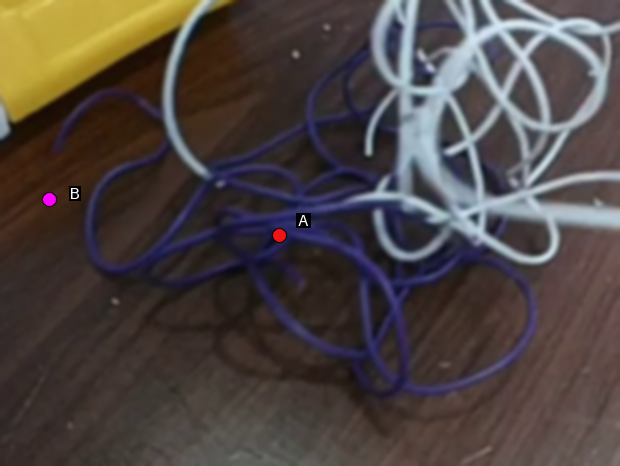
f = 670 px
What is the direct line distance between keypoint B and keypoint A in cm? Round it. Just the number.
7
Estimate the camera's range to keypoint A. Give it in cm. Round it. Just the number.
19
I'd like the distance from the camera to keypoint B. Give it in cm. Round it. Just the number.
19
